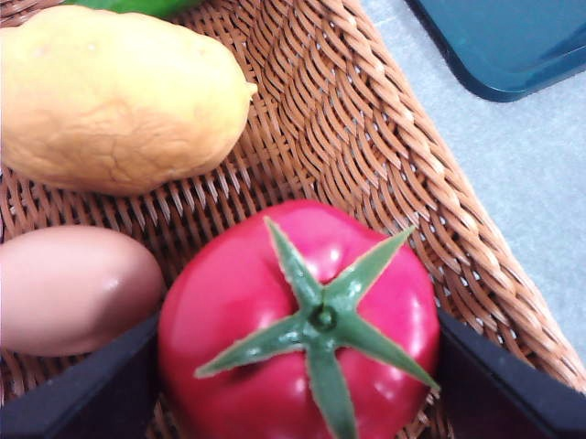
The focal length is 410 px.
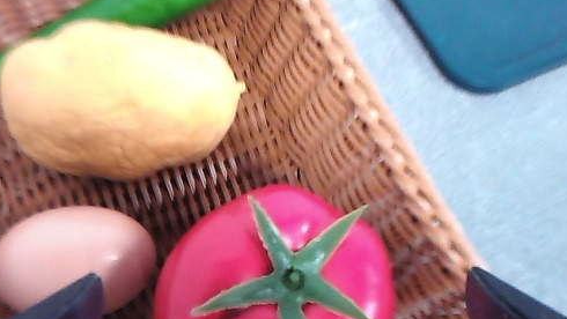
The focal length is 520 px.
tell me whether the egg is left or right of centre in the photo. left
